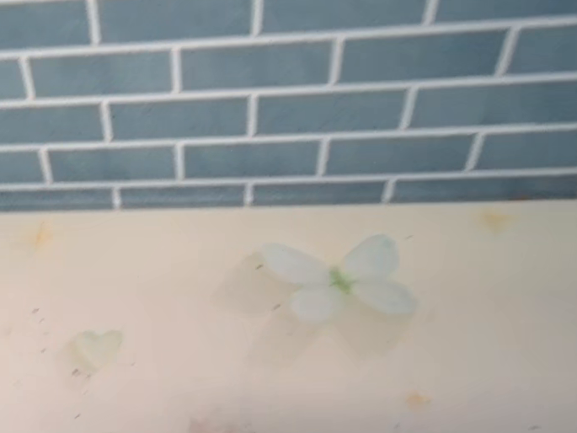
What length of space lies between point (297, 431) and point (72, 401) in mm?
146

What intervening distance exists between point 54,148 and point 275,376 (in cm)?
27.5

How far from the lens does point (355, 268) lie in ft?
1.574

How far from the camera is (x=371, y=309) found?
44.8 cm

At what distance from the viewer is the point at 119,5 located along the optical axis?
431mm

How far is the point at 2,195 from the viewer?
1.667 ft

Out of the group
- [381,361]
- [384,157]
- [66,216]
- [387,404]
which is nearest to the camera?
[387,404]

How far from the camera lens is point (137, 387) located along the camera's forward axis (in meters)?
0.367

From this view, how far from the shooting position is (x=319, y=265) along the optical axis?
0.478 meters

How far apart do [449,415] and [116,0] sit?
1.162 ft

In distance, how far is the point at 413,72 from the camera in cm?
50.6

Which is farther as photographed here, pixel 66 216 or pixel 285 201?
pixel 285 201

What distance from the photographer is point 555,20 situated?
501 mm

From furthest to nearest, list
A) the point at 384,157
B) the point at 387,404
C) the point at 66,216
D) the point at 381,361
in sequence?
the point at 384,157
the point at 66,216
the point at 381,361
the point at 387,404

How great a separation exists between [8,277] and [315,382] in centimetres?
25.2

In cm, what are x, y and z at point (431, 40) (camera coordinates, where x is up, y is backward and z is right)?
(12.4, -49.2, 9.9)

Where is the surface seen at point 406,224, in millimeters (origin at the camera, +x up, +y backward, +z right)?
(-8, -528, 90)

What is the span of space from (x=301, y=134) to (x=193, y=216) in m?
0.115

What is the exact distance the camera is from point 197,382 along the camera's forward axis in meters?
0.377

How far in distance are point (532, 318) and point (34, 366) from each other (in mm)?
352

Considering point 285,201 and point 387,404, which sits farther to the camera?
point 285,201

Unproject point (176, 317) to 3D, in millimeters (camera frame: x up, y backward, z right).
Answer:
(-71, -419, -85)

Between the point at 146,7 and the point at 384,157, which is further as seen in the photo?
the point at 384,157
